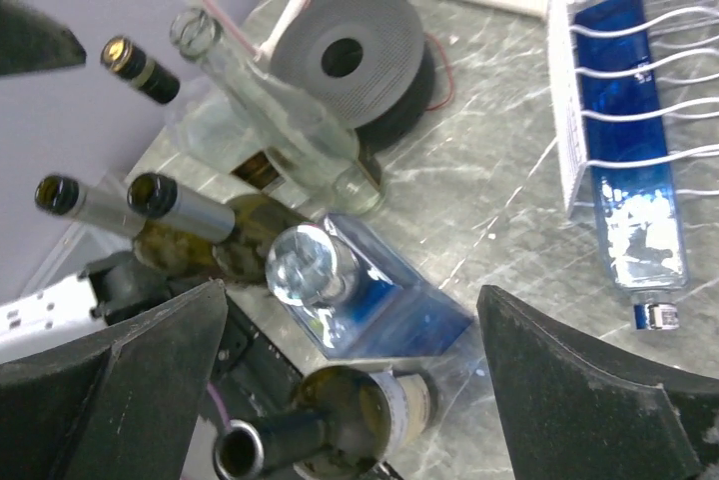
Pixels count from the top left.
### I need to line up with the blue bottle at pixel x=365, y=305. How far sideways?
Right 0.2 in

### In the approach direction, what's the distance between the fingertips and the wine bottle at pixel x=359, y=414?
About 0.3 in

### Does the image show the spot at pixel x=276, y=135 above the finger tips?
Yes

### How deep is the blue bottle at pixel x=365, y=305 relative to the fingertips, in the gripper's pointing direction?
About 1.1 in

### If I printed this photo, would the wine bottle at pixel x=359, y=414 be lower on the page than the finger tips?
Yes

